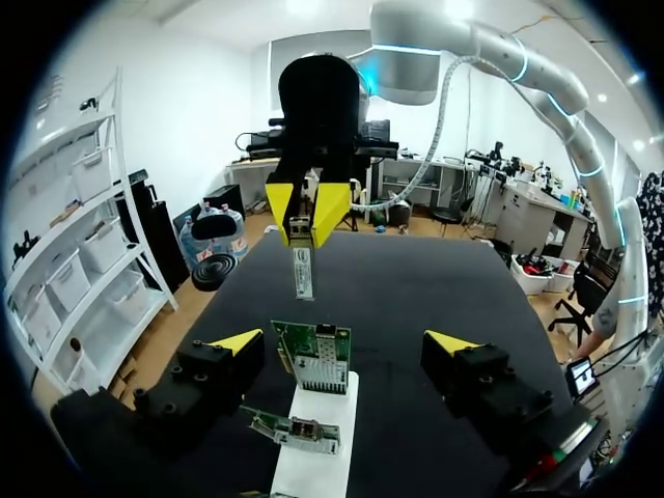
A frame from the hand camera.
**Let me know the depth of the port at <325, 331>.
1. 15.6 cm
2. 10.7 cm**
1

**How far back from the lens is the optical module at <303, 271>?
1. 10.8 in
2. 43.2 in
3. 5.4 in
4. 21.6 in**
3

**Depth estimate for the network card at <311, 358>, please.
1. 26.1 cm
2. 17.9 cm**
2

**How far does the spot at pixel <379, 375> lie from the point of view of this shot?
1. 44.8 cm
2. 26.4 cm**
2

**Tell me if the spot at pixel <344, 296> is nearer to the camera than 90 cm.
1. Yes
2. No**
1

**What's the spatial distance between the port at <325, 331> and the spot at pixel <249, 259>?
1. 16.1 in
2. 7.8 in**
1

